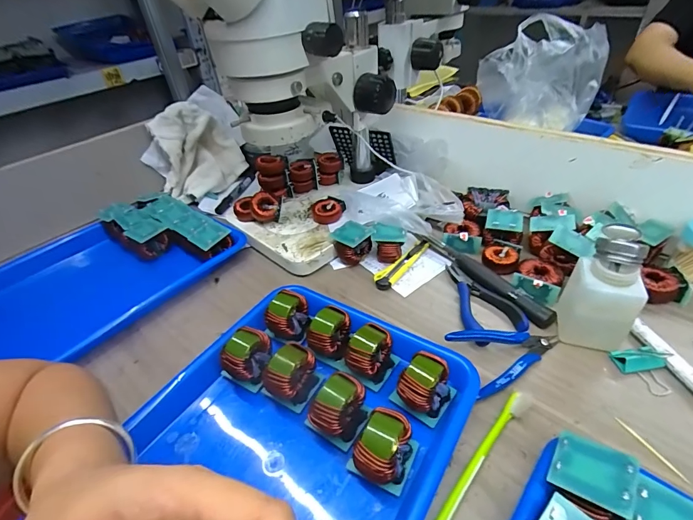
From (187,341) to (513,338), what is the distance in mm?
366

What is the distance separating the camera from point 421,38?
2.088 feet

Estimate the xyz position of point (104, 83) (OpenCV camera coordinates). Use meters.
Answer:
(-0.736, -0.536, 1.124)

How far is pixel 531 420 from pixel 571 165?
0.346 metres

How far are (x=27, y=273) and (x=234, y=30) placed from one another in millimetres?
466

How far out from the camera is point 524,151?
1.723 ft

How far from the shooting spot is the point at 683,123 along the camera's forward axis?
698 millimetres

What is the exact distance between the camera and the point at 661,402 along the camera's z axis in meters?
0.337

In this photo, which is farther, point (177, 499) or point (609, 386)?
point (609, 386)

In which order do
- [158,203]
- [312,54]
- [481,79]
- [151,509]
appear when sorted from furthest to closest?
1. [481,79]
2. [158,203]
3. [312,54]
4. [151,509]

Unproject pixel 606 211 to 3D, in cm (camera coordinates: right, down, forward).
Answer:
(34.4, -6.4, 48.8)

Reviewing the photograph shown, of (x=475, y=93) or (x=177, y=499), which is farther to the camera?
(x=475, y=93)

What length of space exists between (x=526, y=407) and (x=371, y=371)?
141mm

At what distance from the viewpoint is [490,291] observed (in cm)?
44.3

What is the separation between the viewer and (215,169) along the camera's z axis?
2.299 feet

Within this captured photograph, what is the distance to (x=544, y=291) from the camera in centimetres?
43.1

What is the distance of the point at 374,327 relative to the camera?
36.4cm

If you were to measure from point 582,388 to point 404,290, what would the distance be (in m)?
0.213

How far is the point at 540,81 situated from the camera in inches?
26.12

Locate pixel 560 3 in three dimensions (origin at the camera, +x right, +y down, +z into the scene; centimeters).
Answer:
(97.8, -117.3, 169.0)

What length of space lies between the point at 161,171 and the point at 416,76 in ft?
1.702

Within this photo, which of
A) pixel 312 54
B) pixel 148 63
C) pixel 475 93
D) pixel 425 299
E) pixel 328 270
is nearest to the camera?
pixel 312 54
